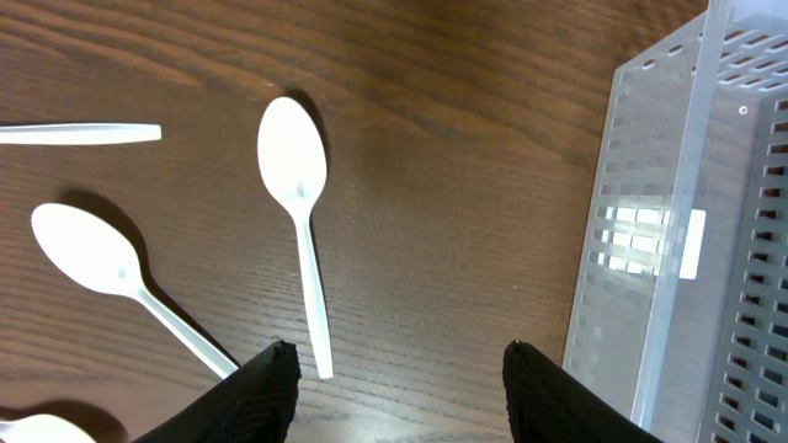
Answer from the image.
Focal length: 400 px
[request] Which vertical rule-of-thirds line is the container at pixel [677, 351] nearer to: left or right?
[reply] right
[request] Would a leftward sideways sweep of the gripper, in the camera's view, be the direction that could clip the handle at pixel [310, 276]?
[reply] yes
